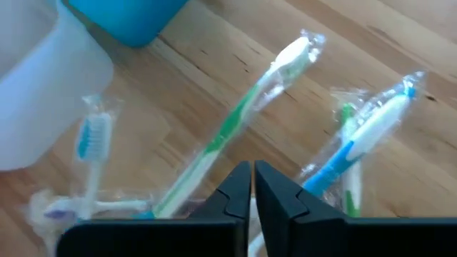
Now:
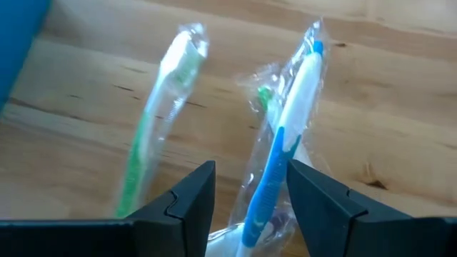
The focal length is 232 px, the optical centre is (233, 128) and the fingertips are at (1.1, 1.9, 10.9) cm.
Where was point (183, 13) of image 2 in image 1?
[310, 21]
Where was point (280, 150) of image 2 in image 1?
[343, 157]
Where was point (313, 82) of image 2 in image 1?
[394, 118]
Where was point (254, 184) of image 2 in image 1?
[310, 174]
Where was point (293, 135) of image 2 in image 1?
[359, 151]
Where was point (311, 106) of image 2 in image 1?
[384, 136]
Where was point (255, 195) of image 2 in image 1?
[310, 180]
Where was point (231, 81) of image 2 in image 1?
[325, 89]
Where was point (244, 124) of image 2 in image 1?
[320, 127]
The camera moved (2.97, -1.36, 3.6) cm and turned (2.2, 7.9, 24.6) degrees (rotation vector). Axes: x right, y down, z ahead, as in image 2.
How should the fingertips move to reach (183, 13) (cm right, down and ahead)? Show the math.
Match in image 1: (310, 21)
Lens distortion: small
Corrected for the turn = (310, 21) rotated by (-2.2, -7.9, -24.6) degrees = (229, 19)
Disparity in x = 229 - 183 = 46 px
Pixels from centre = 229 - 233 = -4 px
Depth = (focal length × move right - pixels from centre × move ahead) / disparity = (232 × 2.97 - (-4) × 3.6) / 46 = (689.04 - (-14.4)) / 46 = 703.44 / 46 = 15.3 cm
Right of the camera = (x - centre x) × depth / focal length = (183 - 233) × 15.3 / 232 = -3.3 cm
Down from the camera = (y - centre y) × depth / focal length = (13 - 128) × 15.3 / 232 = -7.6 cm
From the fingertips = (right, down, depth) - fingertips = (-3.3, -7.6, 15.3) - (1.1, 1.9, 10.9) = (-4.4, -9.5, 4.4) cm
Between the fingers? no
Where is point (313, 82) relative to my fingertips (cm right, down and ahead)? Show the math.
Match in image 1: (394, 118)
Lens distortion: small
Corrected for the turn = (394, 118) rotated by (-2.2, -7.9, -24.6) degrees = (336, 73)
Disparity in x = 336 - 313 = 23 px
Pixels from centre = 336 - 233 = 103 px
Depth = (focal length × move right - pixels from centre × move ahead) / disparity = (232 × 2.97 - 103 × 3.6) / 23 = (689.04 - 370.8) / 23 = 318.24 / 23 = 13.8 cm
Right of the camera = (x - centre x) × depth / focal length = (313 - 233) × 13.8 / 232 = 4.8 cm
Down from the camera = (y - centre y) × depth / focal length = (82 - 128) × 13.8 / 232 = -2.7 cm
From the fingertips = (right, down, depth) - fingertips = (4.8, -2.7, 13.8) - (1.1, 1.9, 10.9) = (3.7, -4.6, 2.9) cm
Between the fingers? no
